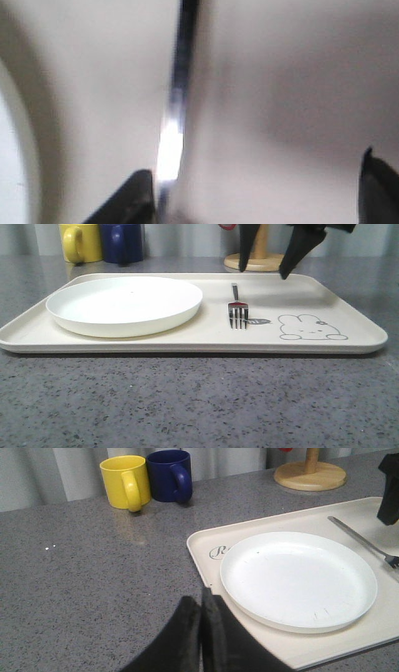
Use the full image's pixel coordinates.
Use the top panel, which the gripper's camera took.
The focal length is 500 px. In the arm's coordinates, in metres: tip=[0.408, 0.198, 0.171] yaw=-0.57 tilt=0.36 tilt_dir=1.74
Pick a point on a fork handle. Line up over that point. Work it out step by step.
Fork handle: at (185, 27)
Spot straight below the gripper: (299, 144)
Error right in the picture ≈ -0.036 m
Error up in the picture ≈ 0.040 m
Picture right, in the arm's axes = (cos(yaw), sin(yaw)) = (cos(-0.57), sin(-0.57)) = (0.842, -0.540)
Picture up, in the arm's axes = (-sin(yaw), cos(yaw)) = (0.540, 0.842)
Move = error right * picture right + error up * picture up = -0.036 * (0.842, -0.540) + 0.040 * (0.540, 0.842) = (-0.009, 0.053) m
Goal = tip + move = (0.408, 0.198) + (-0.009, 0.053) = (0.399, 0.251) m
Distance to move = sqrt((-0.009)^2 + 0.053^2) = 0.054 m
Already lined up (within 0.02 m)? 0.054 >= 0.02, so no
